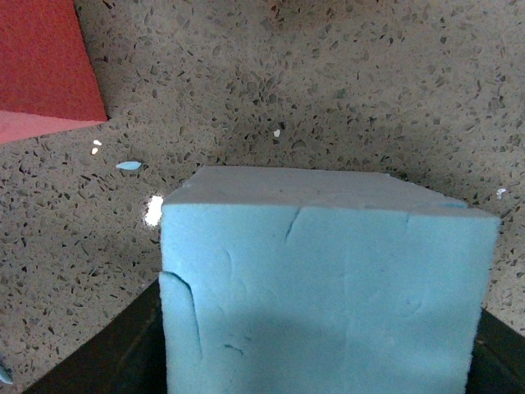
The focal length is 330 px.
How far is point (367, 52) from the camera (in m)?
0.116
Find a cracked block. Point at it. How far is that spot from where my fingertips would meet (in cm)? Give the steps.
Where the fingertips would meet: pixel (295, 261), depth ≈ 10.2 cm
Cracked block: pixel (308, 281), depth ≈ 6.0 cm
Ahead = object depth - fingertip depth = 6.0 - 10.2 = -4.2 cm
Right of the fingertips ≈ -0.2 cm
Down from the fingertips ≈ -0.4 cm
Distance = sqrt(ahead^2 + right^2 + down^2) = sqrt((-4.2)^2 + (-0.2)^2 + (-0.4)^2) = 4.2 cm
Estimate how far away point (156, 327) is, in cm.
6.7
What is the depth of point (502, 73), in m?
0.119
